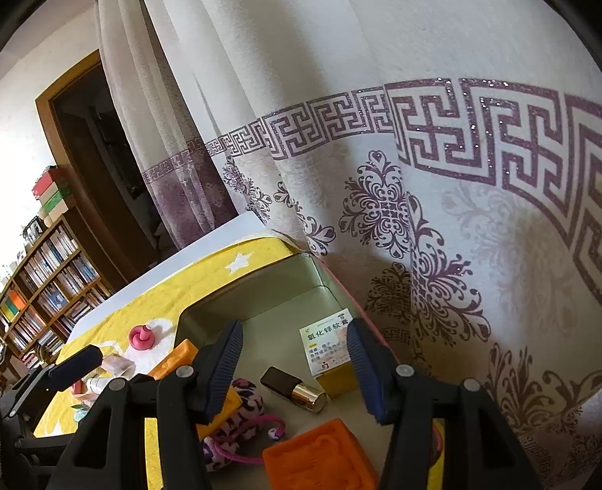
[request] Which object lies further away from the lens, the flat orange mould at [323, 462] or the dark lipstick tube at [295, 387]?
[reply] dark lipstick tube
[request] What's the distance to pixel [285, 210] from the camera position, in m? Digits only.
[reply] 0.446
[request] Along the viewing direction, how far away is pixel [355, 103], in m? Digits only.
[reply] 0.212
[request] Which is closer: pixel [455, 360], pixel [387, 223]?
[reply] pixel [455, 360]
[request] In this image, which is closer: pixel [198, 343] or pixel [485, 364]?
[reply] pixel [485, 364]
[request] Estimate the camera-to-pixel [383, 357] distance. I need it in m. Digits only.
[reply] 0.081
